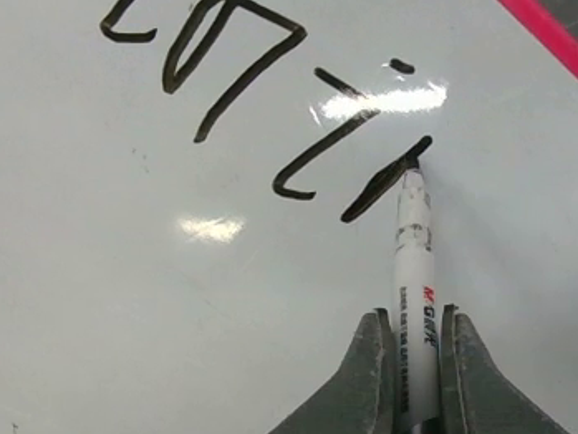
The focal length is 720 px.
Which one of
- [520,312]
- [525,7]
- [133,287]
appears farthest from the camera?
[133,287]

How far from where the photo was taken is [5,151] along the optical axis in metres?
0.221

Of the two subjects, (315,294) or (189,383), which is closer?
(315,294)

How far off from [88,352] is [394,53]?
144 mm

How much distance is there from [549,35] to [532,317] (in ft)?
0.251

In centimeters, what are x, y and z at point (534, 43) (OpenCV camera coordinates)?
(5.7, -4.1, 16.2)

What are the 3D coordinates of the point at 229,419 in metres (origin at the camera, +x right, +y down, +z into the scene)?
(-0.019, 0.067, 0.242)

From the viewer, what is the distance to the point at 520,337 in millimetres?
193

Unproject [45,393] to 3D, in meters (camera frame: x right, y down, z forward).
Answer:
(-0.081, 0.061, 0.264)

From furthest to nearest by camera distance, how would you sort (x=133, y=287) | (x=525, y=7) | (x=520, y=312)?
(x=133, y=287), (x=520, y=312), (x=525, y=7)

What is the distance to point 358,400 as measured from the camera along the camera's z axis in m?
0.092

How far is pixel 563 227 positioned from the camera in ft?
0.582

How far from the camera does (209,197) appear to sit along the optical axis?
0.205 m

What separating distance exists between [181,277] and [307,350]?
1.69 inches

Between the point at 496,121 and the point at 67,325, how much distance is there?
0.502 ft

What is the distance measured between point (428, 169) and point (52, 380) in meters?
0.153

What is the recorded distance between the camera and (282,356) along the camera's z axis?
0.223m

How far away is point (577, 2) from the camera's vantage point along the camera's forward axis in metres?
0.390

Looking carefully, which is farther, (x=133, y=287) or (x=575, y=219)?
(x=133, y=287)

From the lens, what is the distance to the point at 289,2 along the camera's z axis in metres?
0.173

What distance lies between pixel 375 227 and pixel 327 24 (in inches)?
2.16

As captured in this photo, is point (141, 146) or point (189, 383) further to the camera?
point (189, 383)

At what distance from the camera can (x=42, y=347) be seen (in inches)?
9.99
